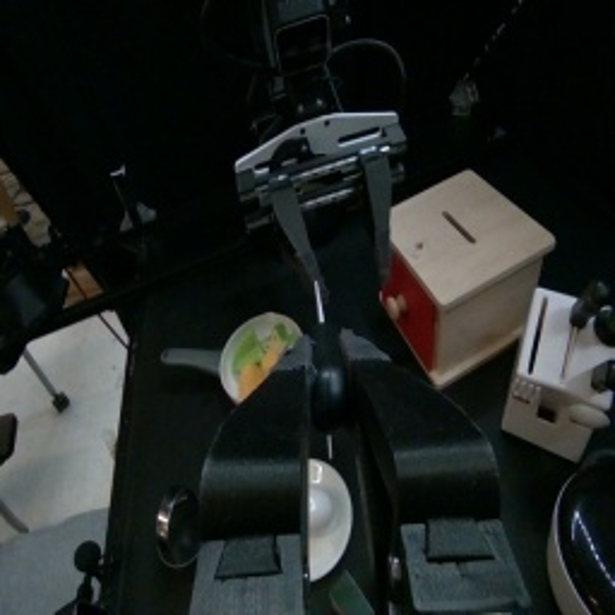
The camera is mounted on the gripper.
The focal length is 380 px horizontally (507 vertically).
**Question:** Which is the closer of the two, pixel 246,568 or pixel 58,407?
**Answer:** Pixel 246,568.

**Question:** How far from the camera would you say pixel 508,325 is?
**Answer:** 477 mm.

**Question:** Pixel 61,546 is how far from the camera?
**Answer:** 620 mm.

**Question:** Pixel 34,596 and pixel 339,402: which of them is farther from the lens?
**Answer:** Pixel 34,596.

